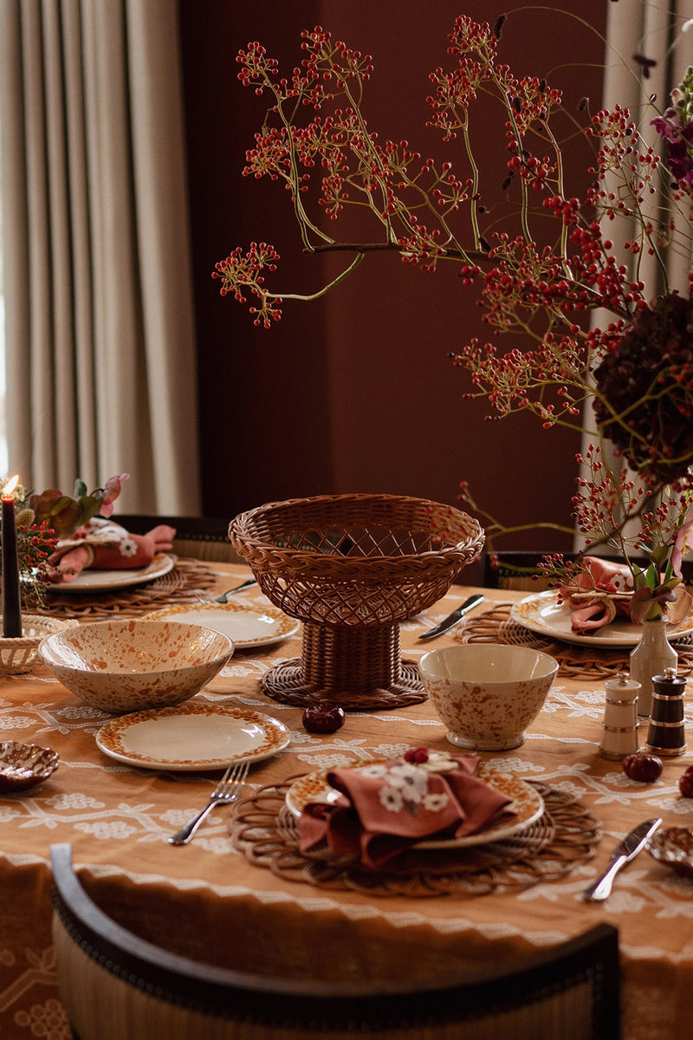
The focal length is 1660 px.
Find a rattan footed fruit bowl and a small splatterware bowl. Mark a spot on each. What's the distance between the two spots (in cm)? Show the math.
Rattan footed fruit bowl: at (353, 587), depth ≈ 197.4 cm
Small splatterware bowl: at (136, 661), depth ≈ 210.7 cm
Difference in the image plane ≈ 29.3 cm
Depth difference = 210.7 - 197.4 = 13.3 cm
Distance = sqrt(difference in the image plane^2 + depth difference^2) = sqrt(29.3^2 + 13.3^2) = 32.2 cm
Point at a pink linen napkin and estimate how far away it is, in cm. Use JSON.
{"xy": [402, 807], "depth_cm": 160.8}
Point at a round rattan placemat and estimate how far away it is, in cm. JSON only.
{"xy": [418, 867], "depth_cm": 158.6}
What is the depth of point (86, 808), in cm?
173.2
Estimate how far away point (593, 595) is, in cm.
226.6
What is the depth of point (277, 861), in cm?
161.0
